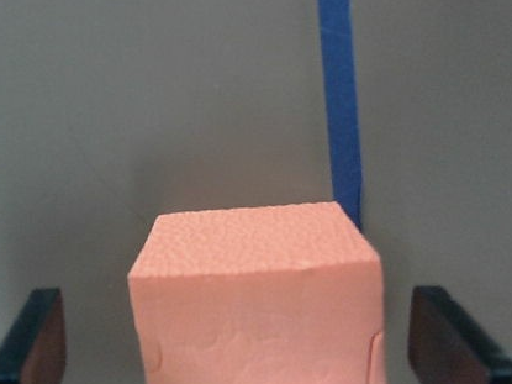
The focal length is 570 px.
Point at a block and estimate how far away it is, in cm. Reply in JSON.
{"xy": [259, 306], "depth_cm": 12.8}
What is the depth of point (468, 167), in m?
0.19
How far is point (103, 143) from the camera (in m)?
0.19
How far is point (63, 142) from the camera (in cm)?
19.3
